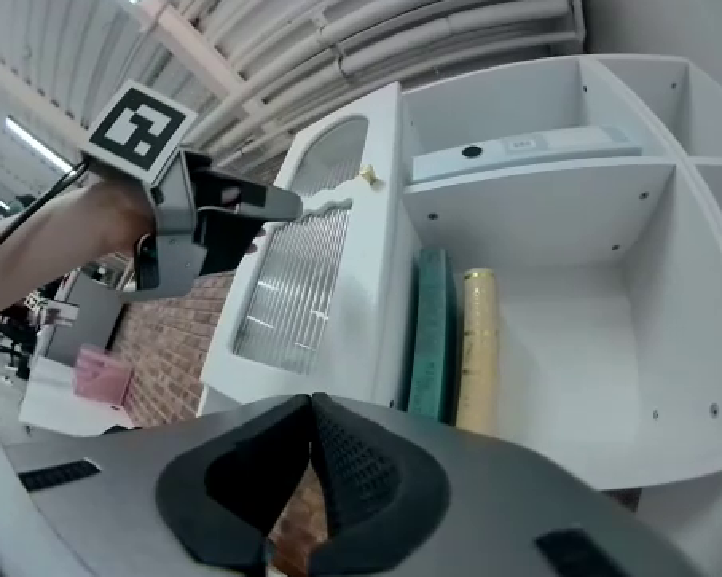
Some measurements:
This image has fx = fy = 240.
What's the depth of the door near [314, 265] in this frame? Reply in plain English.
The camera is 357 mm from the door near [314, 265].
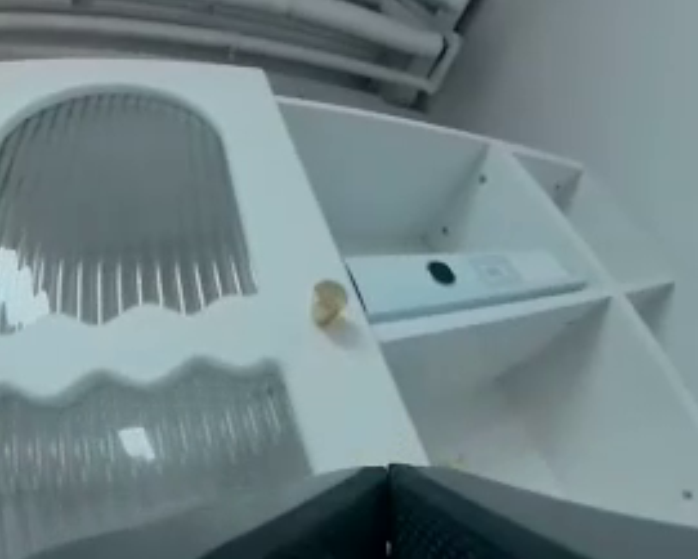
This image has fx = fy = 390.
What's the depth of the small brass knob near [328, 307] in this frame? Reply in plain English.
The camera is 234 mm from the small brass knob near [328, 307].
